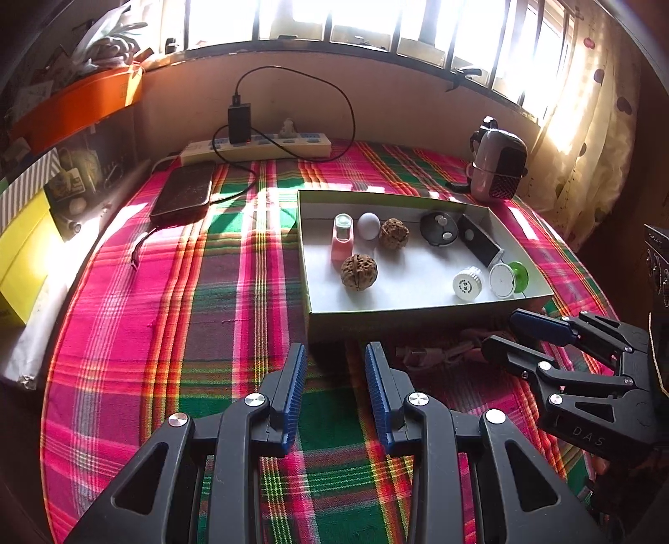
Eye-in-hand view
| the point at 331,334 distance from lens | 16.4 cm |
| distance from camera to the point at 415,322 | 16.8 cm |
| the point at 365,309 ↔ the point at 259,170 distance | 27.7 cm |
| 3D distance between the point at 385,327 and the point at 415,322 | 2.2 cm |
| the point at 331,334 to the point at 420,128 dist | 55.4 cm |
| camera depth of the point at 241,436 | 6.1 cm |
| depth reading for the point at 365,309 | 19.5 cm |
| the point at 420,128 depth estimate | 49.7 cm |
